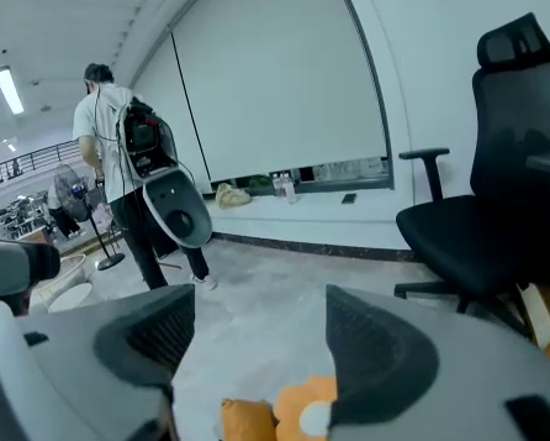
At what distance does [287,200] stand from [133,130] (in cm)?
112.1

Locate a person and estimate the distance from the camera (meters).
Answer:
(119, 169), 0.740 meters

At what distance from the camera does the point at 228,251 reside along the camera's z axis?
168.4cm

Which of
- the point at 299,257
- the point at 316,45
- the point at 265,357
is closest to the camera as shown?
the point at 265,357

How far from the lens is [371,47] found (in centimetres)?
62.2

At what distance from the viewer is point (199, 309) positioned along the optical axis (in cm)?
105.7

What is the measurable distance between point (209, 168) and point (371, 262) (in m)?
1.709

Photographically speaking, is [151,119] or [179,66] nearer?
[151,119]

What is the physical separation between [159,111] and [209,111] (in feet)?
3.489

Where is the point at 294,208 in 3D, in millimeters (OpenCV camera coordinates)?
(134, -85, 1296)

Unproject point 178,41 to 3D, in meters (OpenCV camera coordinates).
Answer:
(-0.998, -1.869, 1.277)

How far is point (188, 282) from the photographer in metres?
1.340

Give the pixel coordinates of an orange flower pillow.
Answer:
[308, 418]

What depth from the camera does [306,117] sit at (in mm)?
1115

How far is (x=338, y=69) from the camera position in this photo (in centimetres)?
87.1

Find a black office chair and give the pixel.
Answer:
[506, 193]

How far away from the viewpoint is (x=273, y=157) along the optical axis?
138.7cm

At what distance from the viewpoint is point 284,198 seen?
59.73 inches

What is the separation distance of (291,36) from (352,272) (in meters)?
1.545

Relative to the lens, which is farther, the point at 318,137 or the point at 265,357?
the point at 318,137
